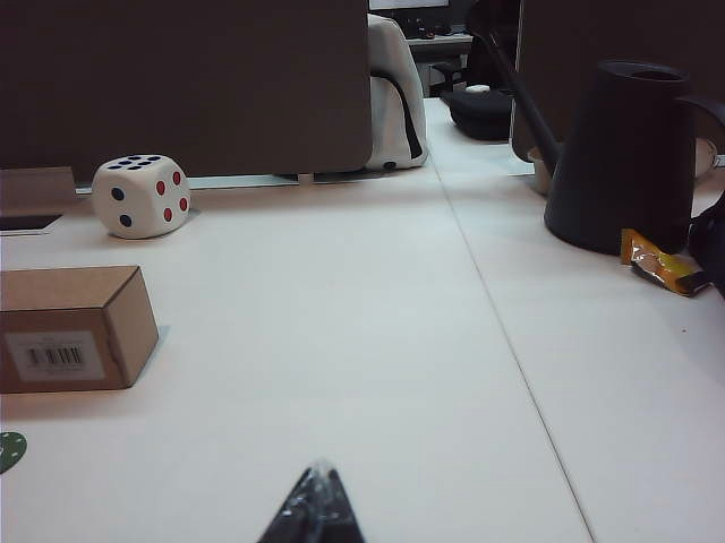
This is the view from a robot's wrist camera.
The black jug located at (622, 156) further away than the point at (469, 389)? yes
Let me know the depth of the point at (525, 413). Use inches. Approximately 13 inches.
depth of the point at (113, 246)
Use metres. It's 0.60 metres away.
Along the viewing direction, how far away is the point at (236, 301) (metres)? About 0.47 metres.
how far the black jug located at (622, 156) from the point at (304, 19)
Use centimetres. Just about 42 centimetres.
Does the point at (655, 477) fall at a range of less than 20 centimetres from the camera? no
